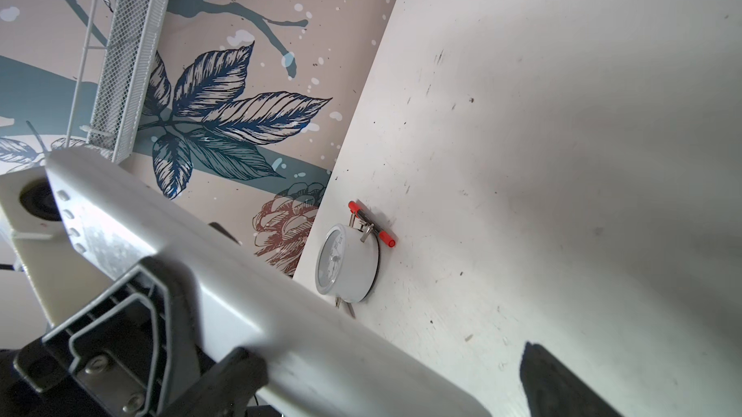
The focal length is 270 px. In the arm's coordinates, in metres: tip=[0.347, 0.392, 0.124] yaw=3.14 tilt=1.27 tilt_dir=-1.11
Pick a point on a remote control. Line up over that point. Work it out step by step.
Remote control: at (295, 308)
Where the gripper would land: (386, 358)
Offset right in the image ≈ -0.003 m
Offset up in the image ≈ 0.012 m
Image right, in the arm's axes = (cos(yaw), sin(yaw)) = (cos(3.14), sin(3.14)) = (-1.000, 0.002)
Image up, in the arm's axes = (-sin(yaw), cos(yaw)) = (-0.002, -1.000)
Move = offset right × image right + offset up × image up = -0.003 × (-1.000, 0.002) + 0.012 × (-0.002, -1.000) = (0.003, -0.012) m
New position = tip + move = (0.347, 0.392) + (0.003, -0.012) = (0.350, 0.380) m
Distance to move = √(0.003² + (-0.012)²) = 0.012 m
Lined up already (within 0.02 m)? 0.012 < 0.02, so yes
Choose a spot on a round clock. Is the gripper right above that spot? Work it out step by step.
Round clock: at (346, 263)
Where the gripper would land: (386, 358)
Offset right in the image ≈ -0.176 m
Offset up in the image ≈ 0.101 m
Image right, in the arm's axes = (cos(yaw), sin(yaw)) = (cos(3.14), sin(3.14)) = (-1.000, 0.002)
Image up, in the arm's axes = (-sin(yaw), cos(yaw)) = (-0.002, -1.000)
Move = offset right × image right + offset up × image up = -0.176 × (-1.000, 0.002) + 0.101 × (-0.002, -1.000) = (0.176, -0.101) m
New position = tip + move = (0.347, 0.392) + (0.176, -0.101) = (0.523, 0.291) m
Distance to move = √(0.176² + (-0.101)²) = 0.203 m
Lined up (within 0.02 m)? 0.203 ≥ 0.02, so no
